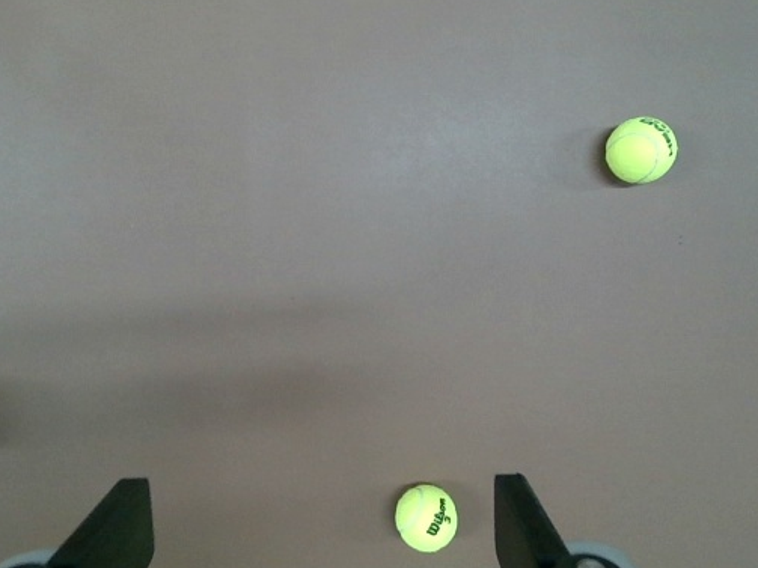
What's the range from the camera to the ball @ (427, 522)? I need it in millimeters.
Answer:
Measured from the camera, the ball @ (427, 522) is 613 millimeters away.
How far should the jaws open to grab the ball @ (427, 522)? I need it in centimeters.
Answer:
In reality, the ball @ (427, 522) is 6.6 centimeters wide.
